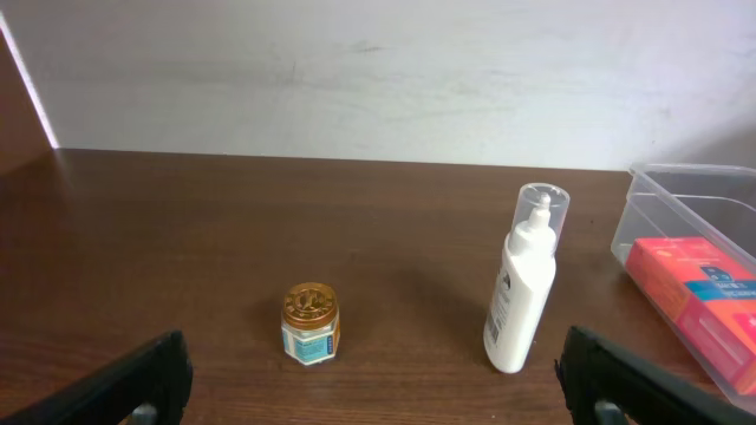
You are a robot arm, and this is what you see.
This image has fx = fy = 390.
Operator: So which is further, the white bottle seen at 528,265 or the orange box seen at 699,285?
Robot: orange box
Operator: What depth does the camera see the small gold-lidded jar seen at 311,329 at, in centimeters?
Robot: 26.6
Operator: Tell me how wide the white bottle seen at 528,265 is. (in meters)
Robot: 0.032
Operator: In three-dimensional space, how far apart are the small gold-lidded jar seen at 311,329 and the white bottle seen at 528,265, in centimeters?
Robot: 15.1
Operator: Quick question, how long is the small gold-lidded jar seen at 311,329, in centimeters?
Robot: 6.0
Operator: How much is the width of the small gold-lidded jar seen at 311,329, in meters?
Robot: 0.040
